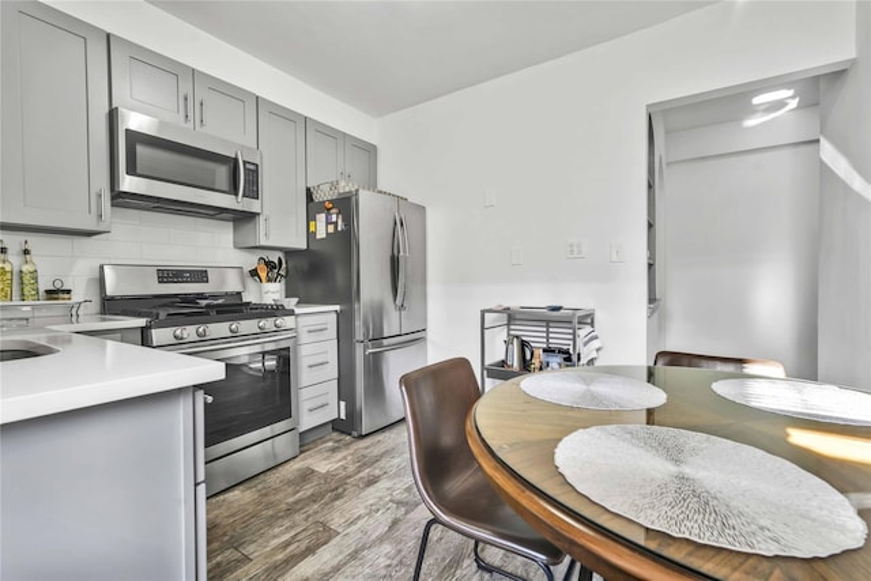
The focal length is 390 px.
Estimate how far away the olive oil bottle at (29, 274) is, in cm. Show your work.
Opposite edges: (26, 240), (30, 301)
True size: about 29.7 cm
Size in the image = sqrt((30 - 26)^2 + (301 - 240)^2) = 61 px
Depth = focal length * true size / size in the image = 390 * 29.7 / 61 = 189.9 cm
